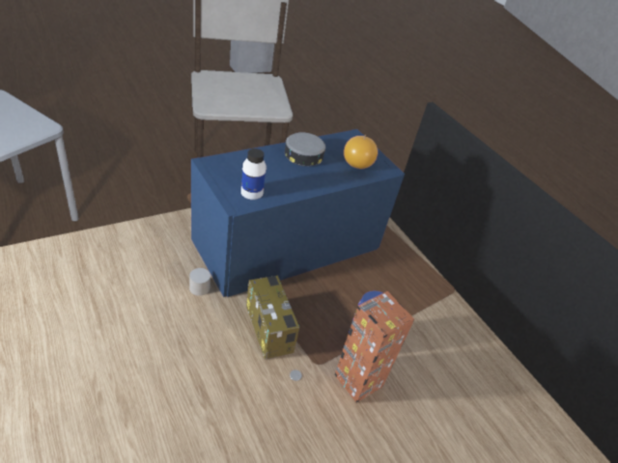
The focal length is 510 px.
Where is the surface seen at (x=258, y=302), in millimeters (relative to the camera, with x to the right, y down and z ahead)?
(-97, 136, 974)

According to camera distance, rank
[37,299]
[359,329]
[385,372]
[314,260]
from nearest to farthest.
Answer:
[359,329]
[385,372]
[37,299]
[314,260]

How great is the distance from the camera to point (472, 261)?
4.705 ft

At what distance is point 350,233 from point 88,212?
5.161 feet

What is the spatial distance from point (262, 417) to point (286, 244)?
344 mm

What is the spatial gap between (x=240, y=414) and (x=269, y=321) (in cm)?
16.8

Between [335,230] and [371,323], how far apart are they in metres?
0.332

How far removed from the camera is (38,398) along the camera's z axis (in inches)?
33.78

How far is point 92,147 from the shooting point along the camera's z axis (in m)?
2.650

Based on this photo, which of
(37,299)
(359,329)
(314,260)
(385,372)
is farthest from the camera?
(314,260)

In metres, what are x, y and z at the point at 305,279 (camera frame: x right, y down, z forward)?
(-0.008, 0.108, 1.151)

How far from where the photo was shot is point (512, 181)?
1.253 m

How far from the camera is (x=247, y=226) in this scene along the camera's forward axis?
3.158 feet

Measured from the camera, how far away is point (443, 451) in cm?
90.0

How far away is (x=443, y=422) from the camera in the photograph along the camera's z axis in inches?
37.05

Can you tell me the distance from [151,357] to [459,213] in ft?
3.002

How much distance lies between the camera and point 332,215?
107.7 cm

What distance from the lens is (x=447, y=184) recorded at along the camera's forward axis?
145.4cm

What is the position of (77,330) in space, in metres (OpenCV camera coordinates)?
(-0.439, 0.188, 0.966)

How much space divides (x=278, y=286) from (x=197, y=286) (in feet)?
0.576

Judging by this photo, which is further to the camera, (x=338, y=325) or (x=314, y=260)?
(x=314, y=260)

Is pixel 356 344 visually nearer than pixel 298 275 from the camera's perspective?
Yes
